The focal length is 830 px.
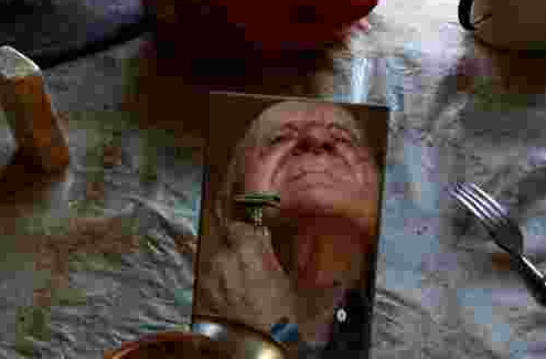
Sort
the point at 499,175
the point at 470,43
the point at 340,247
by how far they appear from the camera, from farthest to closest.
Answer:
1. the point at 470,43
2. the point at 499,175
3. the point at 340,247

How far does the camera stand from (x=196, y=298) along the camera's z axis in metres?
0.59

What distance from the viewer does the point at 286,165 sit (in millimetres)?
584

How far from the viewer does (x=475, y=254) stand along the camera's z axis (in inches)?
24.9

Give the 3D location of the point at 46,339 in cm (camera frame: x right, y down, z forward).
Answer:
(-16, 11, 62)

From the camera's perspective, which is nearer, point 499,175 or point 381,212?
point 381,212

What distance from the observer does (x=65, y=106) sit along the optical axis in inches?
32.1

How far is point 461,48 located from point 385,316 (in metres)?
0.34

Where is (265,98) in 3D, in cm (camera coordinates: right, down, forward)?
(-1, -6, 59)

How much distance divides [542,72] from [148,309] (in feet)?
1.42

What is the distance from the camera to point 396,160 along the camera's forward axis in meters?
0.72

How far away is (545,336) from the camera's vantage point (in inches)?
22.5

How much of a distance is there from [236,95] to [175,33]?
0.23 m

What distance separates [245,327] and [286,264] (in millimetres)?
52

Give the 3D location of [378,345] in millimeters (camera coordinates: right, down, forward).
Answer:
(75, 116, 585)

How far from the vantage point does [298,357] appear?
0.56 meters

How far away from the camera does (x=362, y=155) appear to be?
0.58 m

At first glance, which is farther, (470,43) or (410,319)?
(470,43)

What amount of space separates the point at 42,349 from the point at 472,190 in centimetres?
35

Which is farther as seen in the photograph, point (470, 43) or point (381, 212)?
point (470, 43)

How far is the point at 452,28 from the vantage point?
2.81ft

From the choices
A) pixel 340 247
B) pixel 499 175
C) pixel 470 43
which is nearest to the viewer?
pixel 340 247

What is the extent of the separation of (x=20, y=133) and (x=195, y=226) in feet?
0.59
